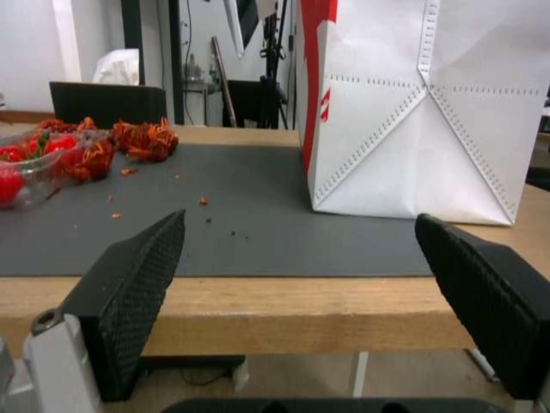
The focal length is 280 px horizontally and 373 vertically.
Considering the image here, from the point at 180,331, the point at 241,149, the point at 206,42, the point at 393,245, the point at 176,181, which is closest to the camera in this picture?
the point at 180,331

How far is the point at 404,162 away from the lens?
246 mm

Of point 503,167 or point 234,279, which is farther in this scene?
point 503,167

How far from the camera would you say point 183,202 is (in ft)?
0.926

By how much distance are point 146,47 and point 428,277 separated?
3.691ft

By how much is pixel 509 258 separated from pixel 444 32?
19.6 centimetres

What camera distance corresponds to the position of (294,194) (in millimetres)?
307

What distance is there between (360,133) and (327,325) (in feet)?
0.473

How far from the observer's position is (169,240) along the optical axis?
10.3cm

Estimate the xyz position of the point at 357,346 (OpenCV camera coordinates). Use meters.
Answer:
(0.043, 0.055, 0.149)

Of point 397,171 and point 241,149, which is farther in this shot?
point 241,149

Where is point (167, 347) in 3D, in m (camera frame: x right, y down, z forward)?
(-0.059, 0.056, 0.147)

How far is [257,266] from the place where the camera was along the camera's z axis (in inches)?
7.20

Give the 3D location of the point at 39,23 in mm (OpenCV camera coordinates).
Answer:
(-570, -332, 650)

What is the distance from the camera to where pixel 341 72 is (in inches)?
9.24

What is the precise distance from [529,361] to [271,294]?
11.3cm

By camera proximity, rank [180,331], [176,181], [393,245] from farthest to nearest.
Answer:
[176,181], [393,245], [180,331]

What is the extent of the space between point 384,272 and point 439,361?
1.331 meters

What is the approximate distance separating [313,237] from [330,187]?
0.051m

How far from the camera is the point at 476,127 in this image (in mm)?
237

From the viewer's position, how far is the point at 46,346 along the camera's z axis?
6.0 centimetres

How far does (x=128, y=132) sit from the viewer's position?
1.513ft

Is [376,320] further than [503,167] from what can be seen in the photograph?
No
